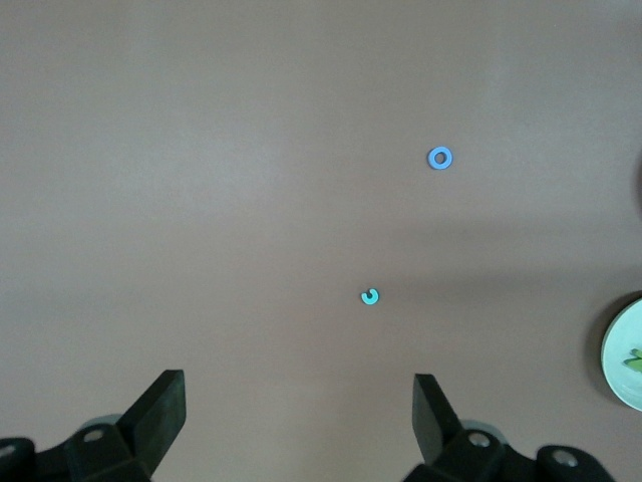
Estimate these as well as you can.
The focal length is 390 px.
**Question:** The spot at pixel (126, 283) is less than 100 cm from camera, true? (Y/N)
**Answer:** Y

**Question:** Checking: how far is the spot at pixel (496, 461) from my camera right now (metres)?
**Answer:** 0.097 m

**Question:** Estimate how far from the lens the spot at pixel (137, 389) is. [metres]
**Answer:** 0.638 m

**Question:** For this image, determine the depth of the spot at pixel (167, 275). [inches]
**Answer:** 24.1 in

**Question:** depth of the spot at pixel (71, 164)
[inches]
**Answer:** 23.3 in

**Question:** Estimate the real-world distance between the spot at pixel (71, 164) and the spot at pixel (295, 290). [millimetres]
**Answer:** 394 mm

